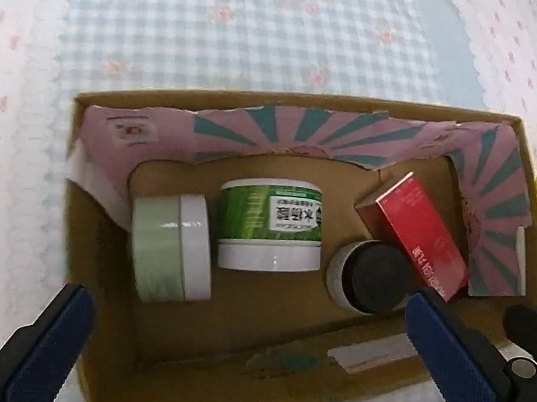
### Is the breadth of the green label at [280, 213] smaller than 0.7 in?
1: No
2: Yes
1

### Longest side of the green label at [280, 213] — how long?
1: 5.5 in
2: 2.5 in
2

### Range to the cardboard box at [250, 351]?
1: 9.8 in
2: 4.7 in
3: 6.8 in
1

